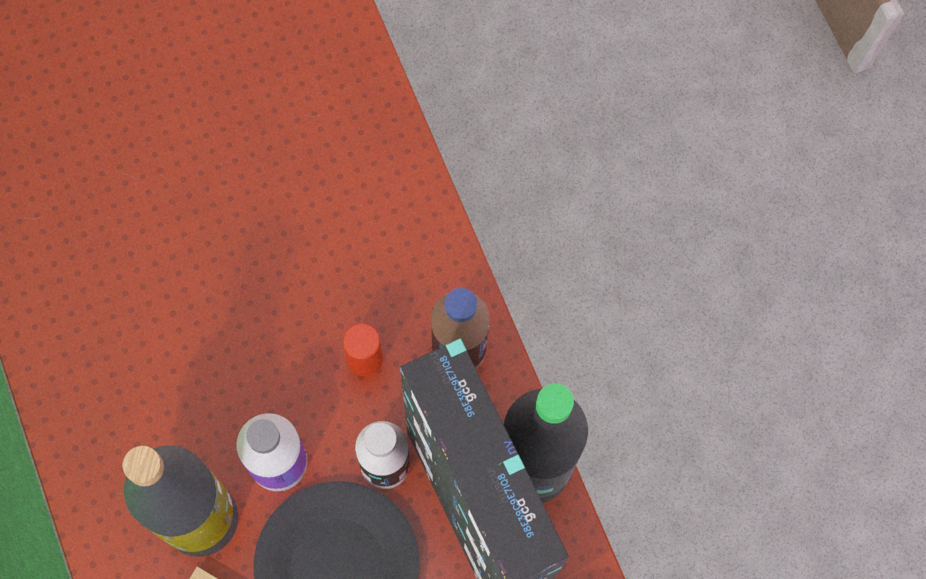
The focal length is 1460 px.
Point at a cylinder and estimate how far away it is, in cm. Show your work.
Pixel: (362, 349)
Edge pixels: (346, 353), (380, 345)
Apparent span = sqrt((380 - 346)^2 + (353 - 345)^2) = 35 px
Real span ≈ 3.5 cm
Distance = focal length * real span / apparent span = 1460 * 3.5 / 35 = 146.0 cm
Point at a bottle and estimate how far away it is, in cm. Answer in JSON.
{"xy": [548, 436], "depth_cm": 124.9}
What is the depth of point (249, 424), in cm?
138.2
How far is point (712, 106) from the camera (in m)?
2.637
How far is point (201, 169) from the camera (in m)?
1.570
